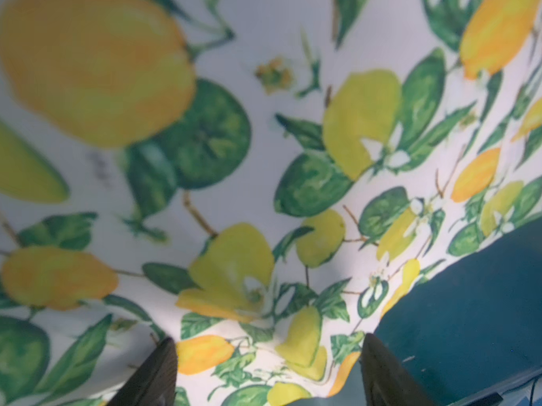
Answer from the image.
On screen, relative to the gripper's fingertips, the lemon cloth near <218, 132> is higher.
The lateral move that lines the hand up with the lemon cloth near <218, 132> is 1.2 cm to the left.
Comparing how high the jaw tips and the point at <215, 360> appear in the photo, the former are higher.
